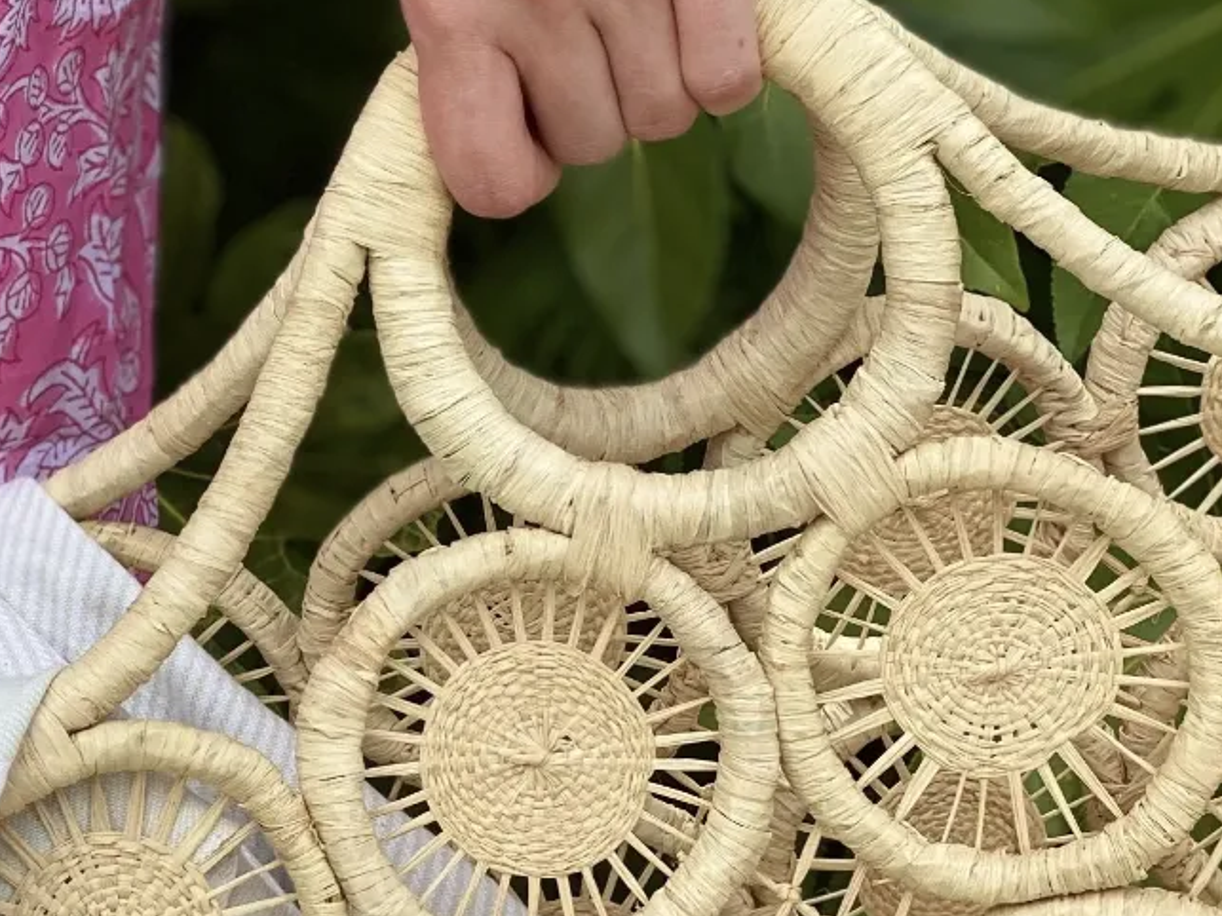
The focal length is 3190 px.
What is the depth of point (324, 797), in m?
0.674
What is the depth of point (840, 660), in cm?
70.4
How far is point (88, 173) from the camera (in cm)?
75.4
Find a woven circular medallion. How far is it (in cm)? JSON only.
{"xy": [534, 766], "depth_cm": 68.2}
